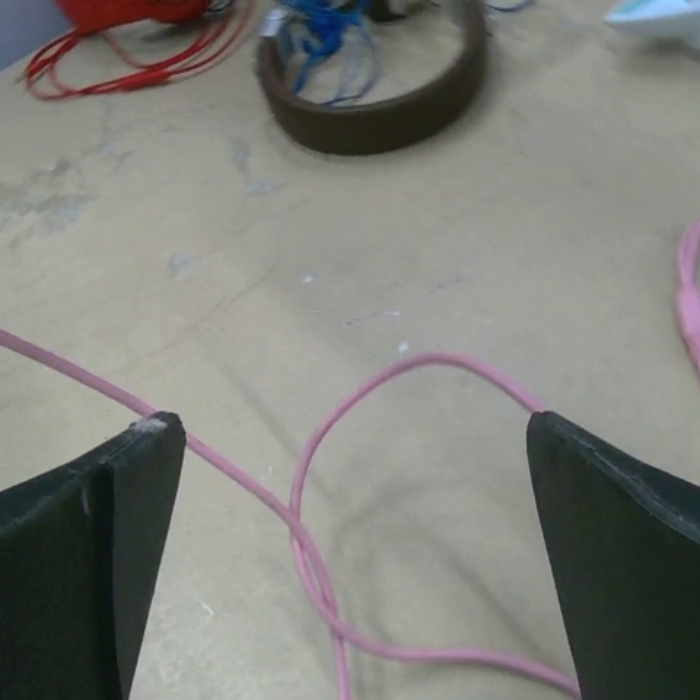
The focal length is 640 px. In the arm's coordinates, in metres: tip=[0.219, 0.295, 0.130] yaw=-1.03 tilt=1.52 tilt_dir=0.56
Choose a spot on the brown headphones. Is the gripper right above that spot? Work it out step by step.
Brown headphones: pixel (363, 130)
Where the gripper would land: (422, 577)
Gap right in the picture ≈ -0.017 m
Gap up in the picture ≈ 0.252 m
Picture right, in the arm's axes = (cos(yaw), sin(yaw)) = (cos(-1.03), sin(-1.03)) = (0.515, -0.857)
Picture up, in the arm's axes = (-sin(yaw), cos(yaw)) = (0.857, 0.515)
Move = gap right × picture right + gap up × picture up = -0.017 × (0.515, -0.857) + 0.252 × (0.857, 0.515) = (0.207, 0.144) m
New position = tip + move = (0.219, 0.295) + (0.207, 0.144) = (0.426, 0.439) m
Distance to move = √(0.207² + 0.144²) = 0.252 m
Lined up (within 0.02 m)? 0.252 ≥ 0.02, so no
